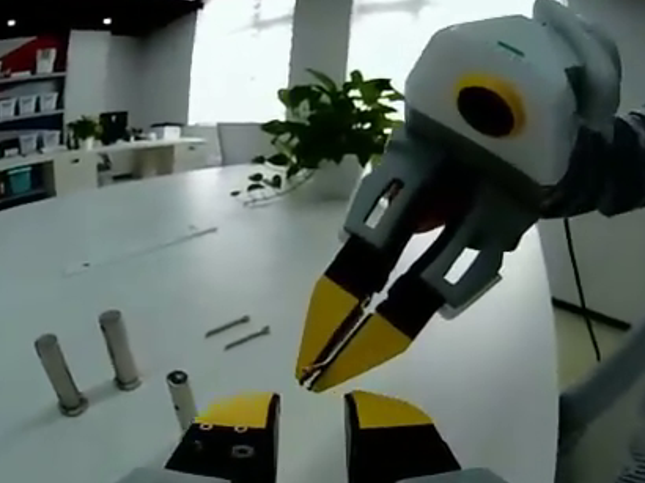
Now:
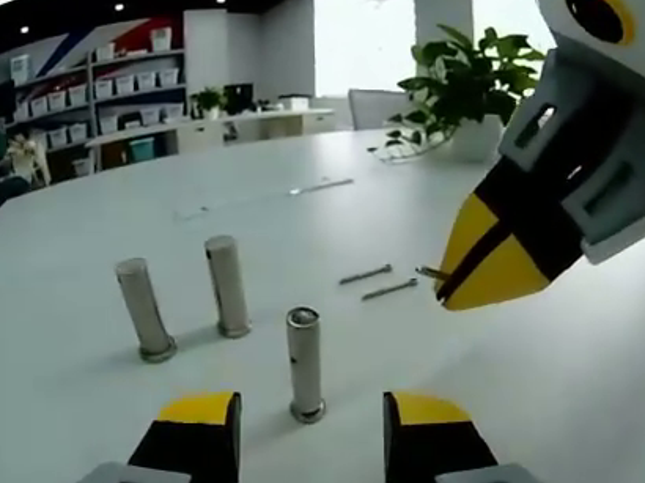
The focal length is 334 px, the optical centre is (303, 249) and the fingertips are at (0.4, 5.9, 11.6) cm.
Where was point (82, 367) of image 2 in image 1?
[15, 425]
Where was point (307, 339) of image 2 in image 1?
[183, 393]
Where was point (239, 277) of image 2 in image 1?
[127, 342]
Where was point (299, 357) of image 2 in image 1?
[180, 405]
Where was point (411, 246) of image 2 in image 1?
[269, 289]
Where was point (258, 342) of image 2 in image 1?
[148, 391]
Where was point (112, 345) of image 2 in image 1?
[31, 406]
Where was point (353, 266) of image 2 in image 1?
[217, 317]
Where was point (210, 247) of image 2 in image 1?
[103, 322]
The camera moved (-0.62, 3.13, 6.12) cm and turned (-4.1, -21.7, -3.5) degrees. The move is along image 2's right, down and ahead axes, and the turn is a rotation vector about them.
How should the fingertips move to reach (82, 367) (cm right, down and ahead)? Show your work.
Match in image 1: (15, 425)
Lens distortion: too large to triangulate
Depth by eye ≈ 17.8 cm
Right of the camera ≈ -14.9 cm
Down from the camera ≈ 7.9 cm
From the fingertips = (right, down, depth) − fingertips = (-14.9, 7.9, 17.8) − (0.4, 5.9, 11.6) = (-15.3, 2.0, 6.2) cm
Between the fingers? no
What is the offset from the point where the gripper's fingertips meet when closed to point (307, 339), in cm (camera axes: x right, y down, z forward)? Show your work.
Match in image 1: (183, 393)
Lens distortion: too large to triangulate
Depth by eye ≈ 13.1 cm
Right of the camera = (x − centre x) × depth / focal length = (307 − 303) × 13.1 / 334 = 0.2 cm
Down from the camera = (y − centre y) × depth / focal length = (339 − 249) × 13.1 / 334 = 3.5 cm
From the fingertips = (right, down, depth) − fingertips = (0.2, 3.5, 13.1) − (0.4, 5.9, 11.6) = (-0.2, -2.4, 1.5) cm
Between the fingers? no
